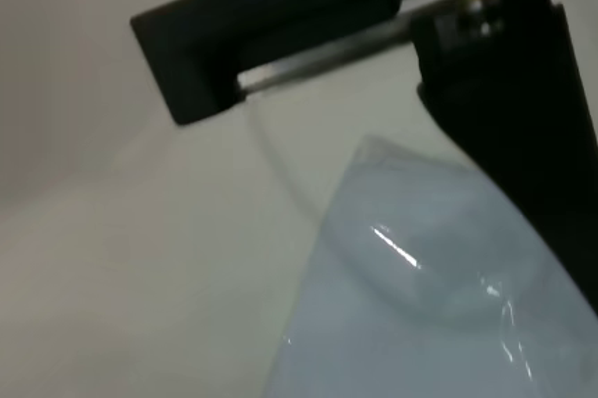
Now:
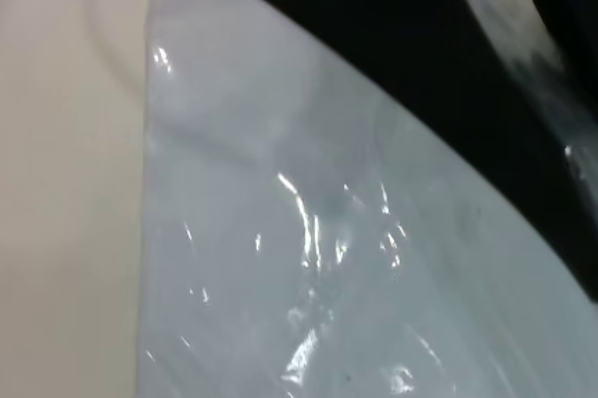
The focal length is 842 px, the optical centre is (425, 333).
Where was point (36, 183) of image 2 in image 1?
[207, 345]
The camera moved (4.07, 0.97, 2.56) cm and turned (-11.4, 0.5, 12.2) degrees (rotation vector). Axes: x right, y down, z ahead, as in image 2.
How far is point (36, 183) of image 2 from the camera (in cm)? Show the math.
In image 1: (207, 345)
Lens distortion: small
Without the rotation = (207, 345) rotated by (11.4, -0.5, -12.2) degrees = (186, 225)
Parallax in x = 186 − 36 = 150 px
Pixels from centre = 186 − 425 = -239 px
Depth = (focal length × move right − pixels from centre × move ahead) / parallax = (842 × 4.07 − (-239) × 2.56) / 150 = (3426.94 − (-611.84)) / 150 = 4038.78 / 150 = 26.9 cm
